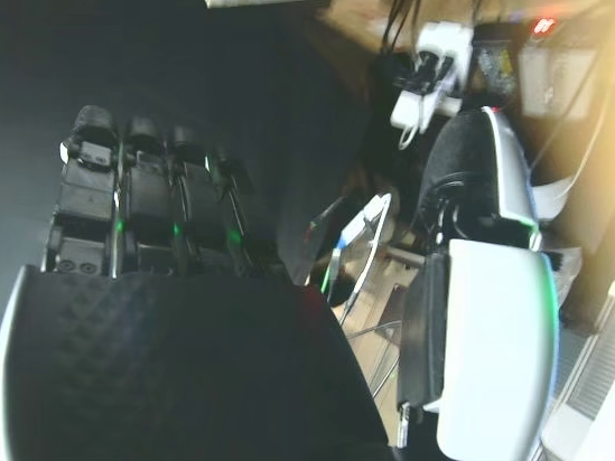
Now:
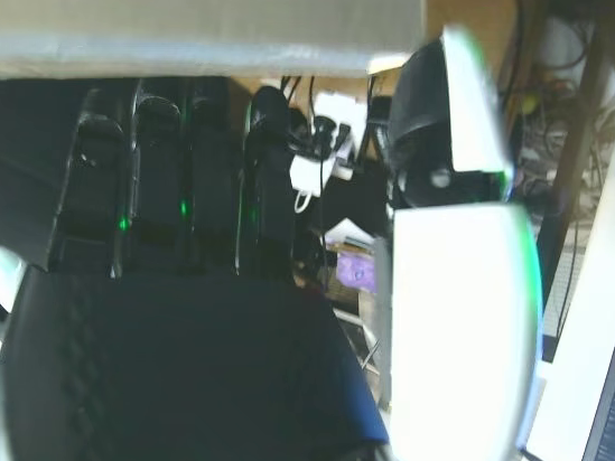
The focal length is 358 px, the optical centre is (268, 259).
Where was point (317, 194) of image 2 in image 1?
[420, 130]
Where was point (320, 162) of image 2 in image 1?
[422, 99]
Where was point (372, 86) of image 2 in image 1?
[476, 13]
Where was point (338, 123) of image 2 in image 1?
[442, 56]
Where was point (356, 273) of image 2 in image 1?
hidden
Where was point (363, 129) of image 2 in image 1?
[467, 58]
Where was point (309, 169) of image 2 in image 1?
[413, 105]
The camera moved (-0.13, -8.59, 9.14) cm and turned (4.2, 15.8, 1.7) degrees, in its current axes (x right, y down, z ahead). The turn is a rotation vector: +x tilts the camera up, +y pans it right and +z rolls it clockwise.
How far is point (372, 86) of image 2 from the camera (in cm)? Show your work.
In image 1: (476, 13)
Lens distortion: too large to triangulate
Estimated depth ≈ 50.7 cm
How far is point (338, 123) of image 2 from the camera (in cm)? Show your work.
In image 1: (442, 56)
Lens distortion: too large to triangulate
Estimated depth ≈ 56.8 cm
